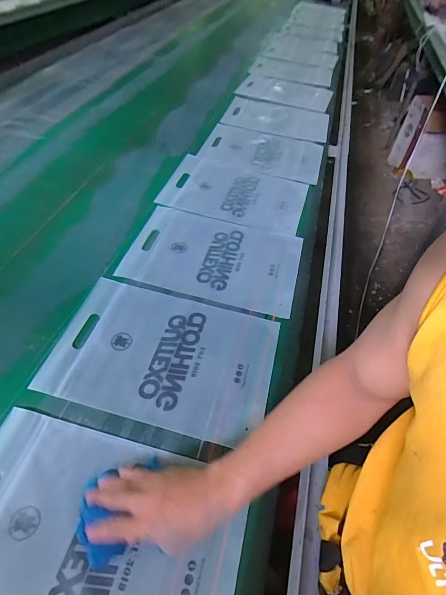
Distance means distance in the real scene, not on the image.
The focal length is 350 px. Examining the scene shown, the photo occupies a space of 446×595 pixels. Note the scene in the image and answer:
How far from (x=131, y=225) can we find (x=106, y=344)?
311 mm

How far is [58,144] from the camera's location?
96.8 centimetres

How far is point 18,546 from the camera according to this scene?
41.5 centimetres

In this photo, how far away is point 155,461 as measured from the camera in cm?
48.9

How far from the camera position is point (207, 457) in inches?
19.63

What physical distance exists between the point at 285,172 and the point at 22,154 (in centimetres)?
73.6

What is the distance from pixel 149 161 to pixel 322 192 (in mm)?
514

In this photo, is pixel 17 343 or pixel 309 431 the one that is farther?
pixel 17 343

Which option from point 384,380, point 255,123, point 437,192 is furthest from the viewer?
point 437,192

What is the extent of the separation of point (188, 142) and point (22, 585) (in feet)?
3.380

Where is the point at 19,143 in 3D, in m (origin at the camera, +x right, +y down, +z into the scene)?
(-0.579, -0.437, 0.977)

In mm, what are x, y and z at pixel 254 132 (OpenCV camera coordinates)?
(105, -547, 1150)

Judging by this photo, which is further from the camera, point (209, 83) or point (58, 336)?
point (209, 83)

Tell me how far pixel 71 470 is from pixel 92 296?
31.5cm

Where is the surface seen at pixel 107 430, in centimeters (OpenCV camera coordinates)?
(-17.1, 19.6, 51.0)

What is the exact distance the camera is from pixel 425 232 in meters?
2.227

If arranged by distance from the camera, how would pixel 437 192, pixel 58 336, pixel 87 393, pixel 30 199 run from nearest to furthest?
pixel 87 393 → pixel 58 336 → pixel 30 199 → pixel 437 192

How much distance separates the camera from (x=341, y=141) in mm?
1146

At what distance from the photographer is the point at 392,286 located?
192.7cm

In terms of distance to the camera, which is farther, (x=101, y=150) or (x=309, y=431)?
(x=101, y=150)

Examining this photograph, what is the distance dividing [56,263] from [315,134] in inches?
35.67

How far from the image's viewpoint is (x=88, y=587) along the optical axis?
1.307ft

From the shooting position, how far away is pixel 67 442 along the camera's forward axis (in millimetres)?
495
